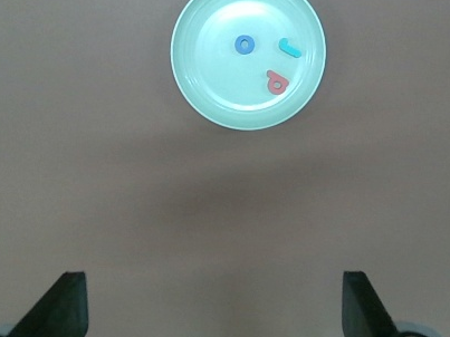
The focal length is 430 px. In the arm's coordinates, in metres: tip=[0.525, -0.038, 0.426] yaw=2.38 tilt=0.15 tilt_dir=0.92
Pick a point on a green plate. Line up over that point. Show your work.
Green plate: at (248, 50)
Where the gripper would land: (230, 89)
Offset right in the image ≈ 0.025 m
Offset up in the image ≈ 0.051 m
Image right, in the arm's axes = (cos(yaw), sin(yaw)) = (cos(2.38), sin(2.38)) = (-0.724, 0.690)
Image up, in the arm's axes = (-sin(yaw), cos(yaw)) = (-0.690, -0.724)
Move = offset right × image right + offset up × image up = 0.025 × (-0.724, 0.690) + 0.051 × (-0.690, -0.724) = (-0.053, -0.020) m
New position = tip + move = (0.525, -0.038) + (-0.053, -0.020) = (0.472, -0.058) m
Distance to move = √((-0.053)² + (-0.020)²) = 0.057 m
Already lined up (within 0.02 m)? 0.057 ≥ 0.02, so no
